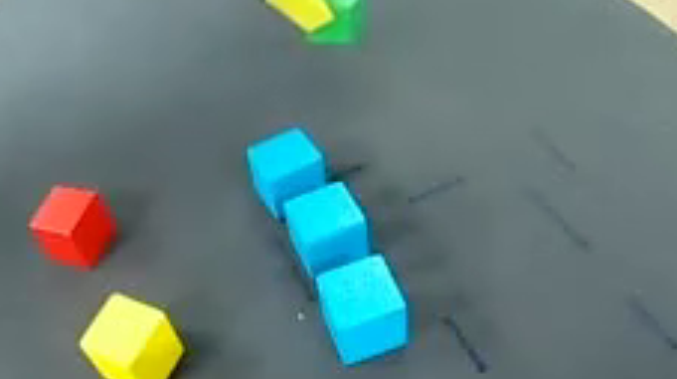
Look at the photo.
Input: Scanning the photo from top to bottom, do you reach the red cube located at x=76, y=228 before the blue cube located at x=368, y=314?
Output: yes
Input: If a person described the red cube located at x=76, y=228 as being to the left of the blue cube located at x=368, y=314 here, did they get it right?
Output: yes
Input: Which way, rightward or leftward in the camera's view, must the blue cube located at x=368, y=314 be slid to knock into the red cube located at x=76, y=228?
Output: leftward
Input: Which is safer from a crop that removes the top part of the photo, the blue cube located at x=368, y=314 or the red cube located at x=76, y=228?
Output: the blue cube
